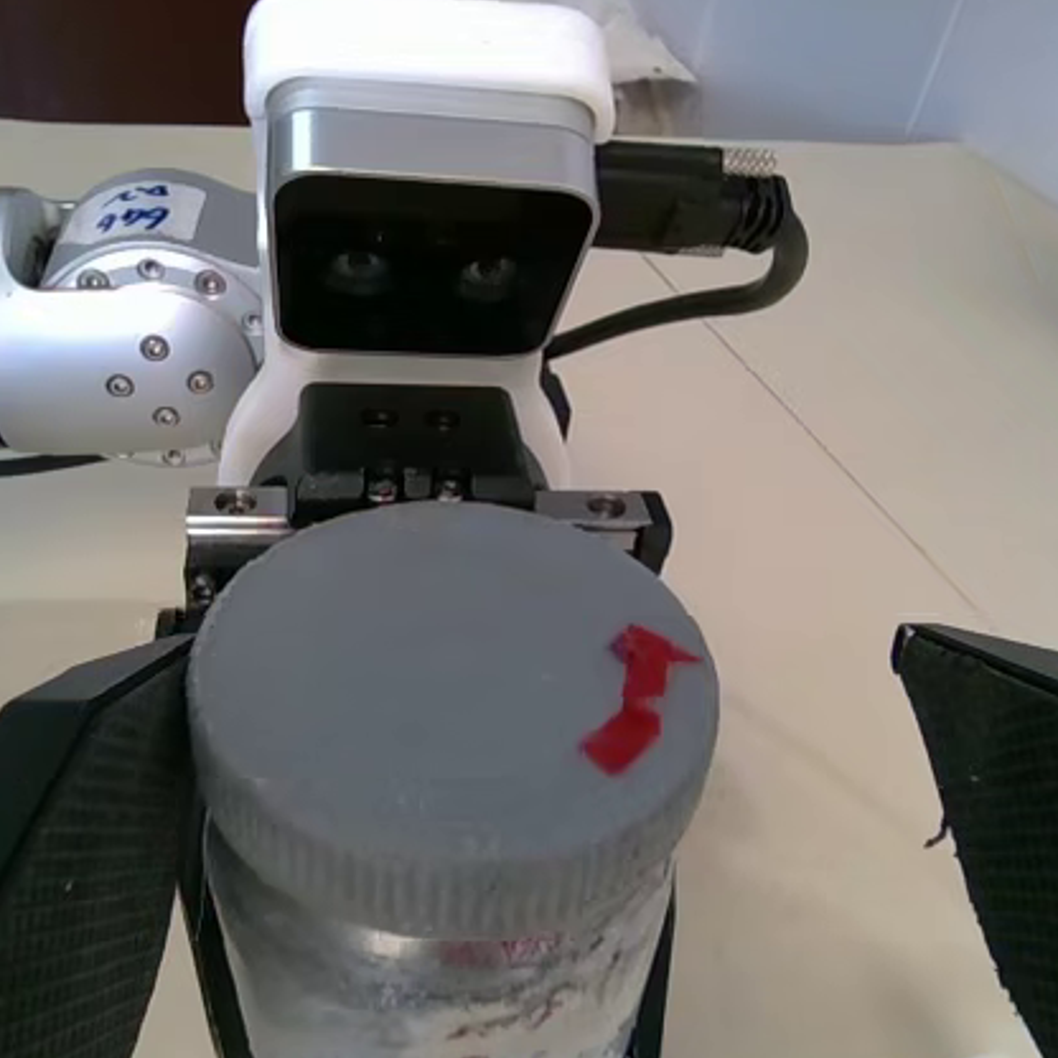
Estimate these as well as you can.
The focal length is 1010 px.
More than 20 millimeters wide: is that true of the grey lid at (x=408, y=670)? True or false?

true

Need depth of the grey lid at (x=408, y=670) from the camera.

3.3 inches

